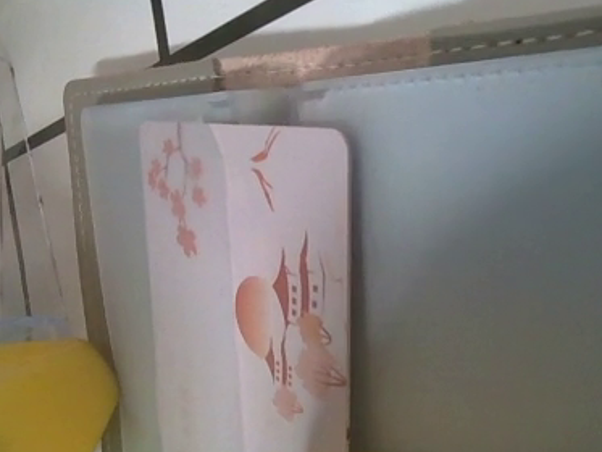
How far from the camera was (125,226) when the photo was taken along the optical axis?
0.426 ft

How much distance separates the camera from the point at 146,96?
13.2 cm

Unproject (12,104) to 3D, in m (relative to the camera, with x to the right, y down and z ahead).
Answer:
(-0.087, -0.036, 0.194)

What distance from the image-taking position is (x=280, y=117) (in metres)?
0.096

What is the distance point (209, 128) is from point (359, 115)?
0.028m

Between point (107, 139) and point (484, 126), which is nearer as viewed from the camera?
point (484, 126)

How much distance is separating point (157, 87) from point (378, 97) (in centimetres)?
6.3

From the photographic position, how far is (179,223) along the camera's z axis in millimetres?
113

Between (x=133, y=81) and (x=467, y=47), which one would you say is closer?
(x=467, y=47)

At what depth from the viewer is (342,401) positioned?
89mm

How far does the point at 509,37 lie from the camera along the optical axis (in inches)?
3.09

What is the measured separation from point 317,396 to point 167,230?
0.143 feet

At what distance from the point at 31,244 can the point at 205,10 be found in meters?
0.105

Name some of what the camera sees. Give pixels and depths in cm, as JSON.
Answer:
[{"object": "single credit card", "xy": [254, 299], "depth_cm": 9.9}]

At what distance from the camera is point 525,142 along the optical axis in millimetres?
69

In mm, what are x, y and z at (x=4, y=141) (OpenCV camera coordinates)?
(-93, -26, 201)

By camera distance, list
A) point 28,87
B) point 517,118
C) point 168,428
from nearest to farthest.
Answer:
point 517,118
point 168,428
point 28,87

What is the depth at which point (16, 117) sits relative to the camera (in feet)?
0.628
